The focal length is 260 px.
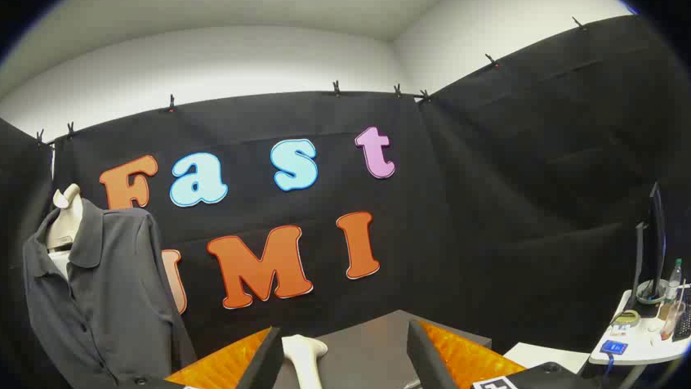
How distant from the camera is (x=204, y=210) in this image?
0.960 m

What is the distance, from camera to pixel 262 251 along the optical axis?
1.032 m

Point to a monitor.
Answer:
(651,242)

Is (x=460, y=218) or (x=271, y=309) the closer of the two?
(x=271, y=309)

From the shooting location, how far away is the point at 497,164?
1.354 meters

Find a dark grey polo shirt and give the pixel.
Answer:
[99, 296]

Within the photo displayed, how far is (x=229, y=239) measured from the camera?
97.9 centimetres

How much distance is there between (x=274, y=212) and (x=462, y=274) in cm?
127.6

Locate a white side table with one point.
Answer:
[645, 337]

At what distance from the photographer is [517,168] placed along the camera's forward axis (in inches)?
48.91

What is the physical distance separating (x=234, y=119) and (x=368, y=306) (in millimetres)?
1230

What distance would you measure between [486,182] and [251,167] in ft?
4.267

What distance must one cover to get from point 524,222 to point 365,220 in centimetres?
90.9

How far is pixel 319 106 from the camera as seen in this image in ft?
4.505

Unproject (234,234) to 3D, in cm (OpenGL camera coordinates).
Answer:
(-45.1, -17.9, -99.6)

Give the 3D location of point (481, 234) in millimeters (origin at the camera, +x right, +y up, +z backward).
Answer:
(845, -272, -1460)

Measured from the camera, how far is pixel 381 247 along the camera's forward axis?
130.7cm

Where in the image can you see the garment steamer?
[308, 373]

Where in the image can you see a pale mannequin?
[65,218]

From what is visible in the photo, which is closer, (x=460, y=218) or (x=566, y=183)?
(x=566, y=183)

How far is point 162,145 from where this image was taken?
93.9cm
